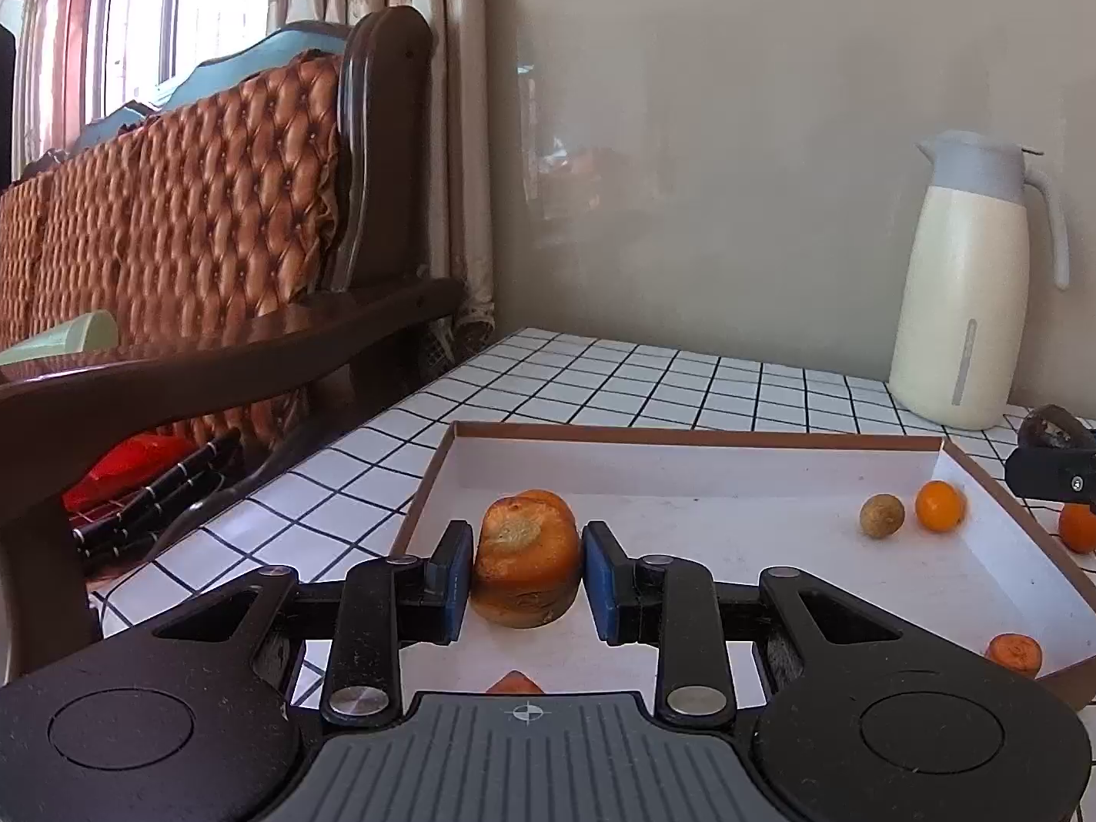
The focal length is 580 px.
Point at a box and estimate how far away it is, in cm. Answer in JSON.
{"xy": [740, 505], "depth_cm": 33.1}
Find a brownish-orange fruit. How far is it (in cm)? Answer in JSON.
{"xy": [526, 564], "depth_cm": 13.4}
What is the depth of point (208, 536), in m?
0.296
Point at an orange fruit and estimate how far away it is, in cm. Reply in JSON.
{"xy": [937, 505], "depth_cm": 28.6}
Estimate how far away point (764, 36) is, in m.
0.504
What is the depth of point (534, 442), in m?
0.338
